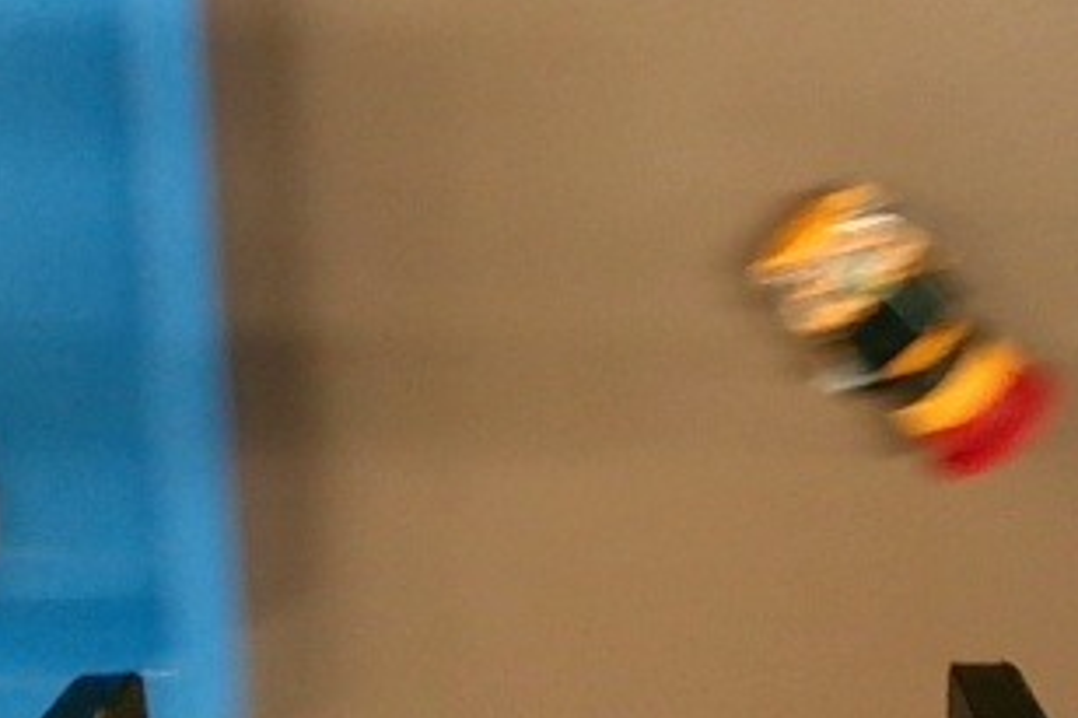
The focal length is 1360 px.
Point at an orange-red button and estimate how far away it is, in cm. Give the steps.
Pixel: (901, 330)
Endpoints: (832, 392), (955, 282)
Size in pixels = √((955 - 832)² + (392 - 282)²) = 165 px
True size ≈ 4.2 cm
Distance from the camera = focal length · true size / size in pixels = 1360 · 4.2 / 165 = 34.6 cm
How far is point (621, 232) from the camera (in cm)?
36.0
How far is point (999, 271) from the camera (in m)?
0.37
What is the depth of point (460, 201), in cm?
35.7
